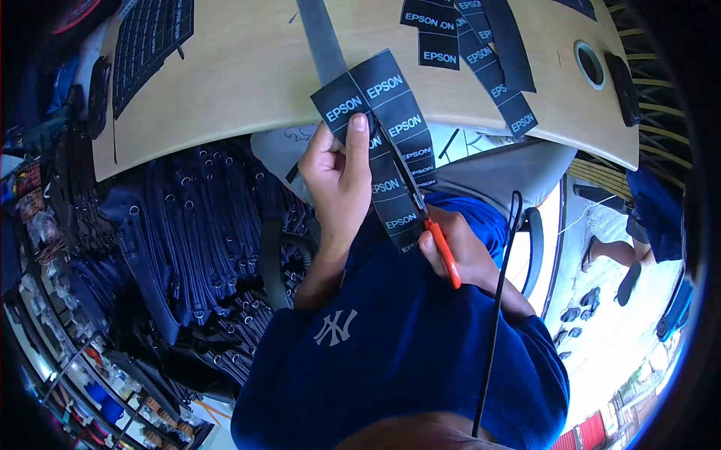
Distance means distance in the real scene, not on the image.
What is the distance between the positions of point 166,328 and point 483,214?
30.70 inches

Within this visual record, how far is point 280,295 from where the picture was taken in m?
0.478

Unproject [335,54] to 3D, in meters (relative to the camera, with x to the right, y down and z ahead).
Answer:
(-0.011, -0.168, 0.178)

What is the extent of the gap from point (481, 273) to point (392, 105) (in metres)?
0.203

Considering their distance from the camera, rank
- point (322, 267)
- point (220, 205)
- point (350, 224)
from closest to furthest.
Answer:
point (350, 224) < point (322, 267) < point (220, 205)

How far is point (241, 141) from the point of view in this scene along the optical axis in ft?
2.195

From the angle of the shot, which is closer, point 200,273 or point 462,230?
point 462,230

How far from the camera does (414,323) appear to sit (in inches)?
8.04

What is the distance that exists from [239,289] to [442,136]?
922mm

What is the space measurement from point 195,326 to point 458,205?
0.709m

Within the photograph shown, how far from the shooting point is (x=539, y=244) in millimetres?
376

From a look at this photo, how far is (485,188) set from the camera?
0.409m

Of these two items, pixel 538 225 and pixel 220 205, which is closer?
pixel 538 225

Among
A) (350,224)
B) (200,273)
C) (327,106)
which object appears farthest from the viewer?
(200,273)

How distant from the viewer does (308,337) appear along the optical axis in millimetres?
235

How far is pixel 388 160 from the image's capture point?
19.0 centimetres

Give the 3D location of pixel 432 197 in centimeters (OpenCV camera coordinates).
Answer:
(16.7, -5.8, 43.2)

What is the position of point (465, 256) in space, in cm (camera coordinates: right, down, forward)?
(12.9, 3.2, 22.7)

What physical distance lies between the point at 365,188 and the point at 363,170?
0.052ft

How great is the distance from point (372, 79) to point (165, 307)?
594 millimetres

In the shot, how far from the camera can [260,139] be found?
47.8 centimetres

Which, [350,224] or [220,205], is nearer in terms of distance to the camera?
[350,224]

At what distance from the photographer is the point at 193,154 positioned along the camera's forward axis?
1.703ft
